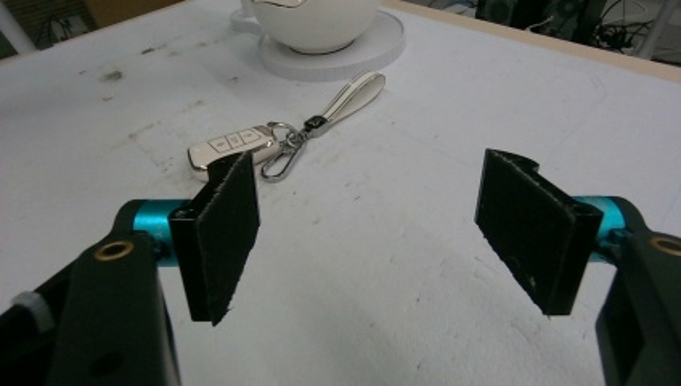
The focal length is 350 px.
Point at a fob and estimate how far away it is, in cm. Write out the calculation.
Location: (256, 139)
Endpoints: (191, 166), (274, 137)
Apparent size = √((274 − 191)² + (166 − 137)²) = 88 px
Actual size ≈ 6.4 cm
Depth = focal length × actual size ÷ apparent size = 350 × 6.4 ÷ 88 = 25.5 cm
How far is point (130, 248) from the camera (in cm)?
7.1
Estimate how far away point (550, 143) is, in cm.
25.6
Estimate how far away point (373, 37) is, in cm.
38.1
